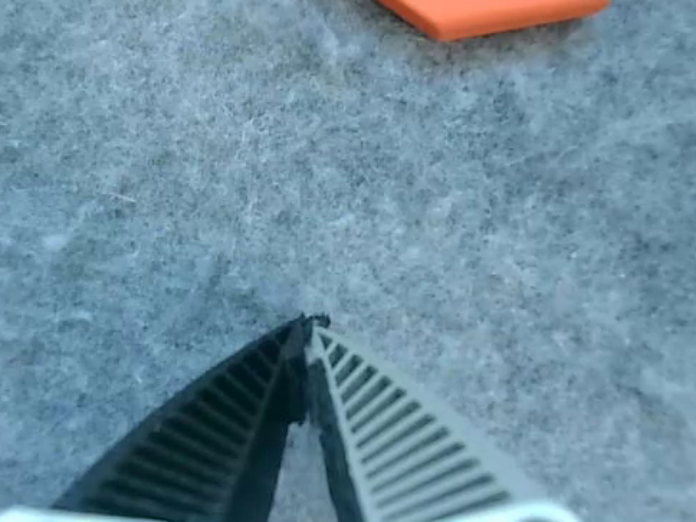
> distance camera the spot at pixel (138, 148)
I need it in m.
0.143 metres
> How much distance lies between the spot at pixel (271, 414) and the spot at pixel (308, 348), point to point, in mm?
19 millimetres
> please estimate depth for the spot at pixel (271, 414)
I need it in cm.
10.8 centimetres
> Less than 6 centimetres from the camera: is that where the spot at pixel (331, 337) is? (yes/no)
No
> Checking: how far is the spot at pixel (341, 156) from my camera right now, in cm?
14.0 centimetres
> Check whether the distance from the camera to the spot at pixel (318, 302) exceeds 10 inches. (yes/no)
No
